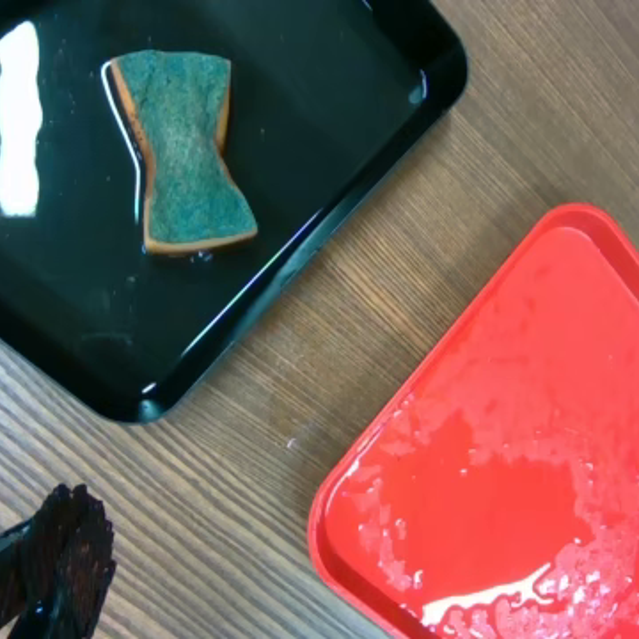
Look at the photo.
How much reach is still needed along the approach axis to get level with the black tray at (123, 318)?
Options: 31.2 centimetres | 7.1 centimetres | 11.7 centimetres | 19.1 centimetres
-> 19.1 centimetres
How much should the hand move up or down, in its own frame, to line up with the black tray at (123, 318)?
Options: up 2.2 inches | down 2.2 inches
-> down 2.2 inches
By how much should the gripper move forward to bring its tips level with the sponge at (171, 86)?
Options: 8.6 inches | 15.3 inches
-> 8.6 inches
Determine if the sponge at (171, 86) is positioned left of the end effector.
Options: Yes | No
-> Yes
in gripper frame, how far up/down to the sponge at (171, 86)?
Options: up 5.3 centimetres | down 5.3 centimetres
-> up 5.3 centimetres
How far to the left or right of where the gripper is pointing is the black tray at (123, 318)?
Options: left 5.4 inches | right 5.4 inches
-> left 5.4 inches
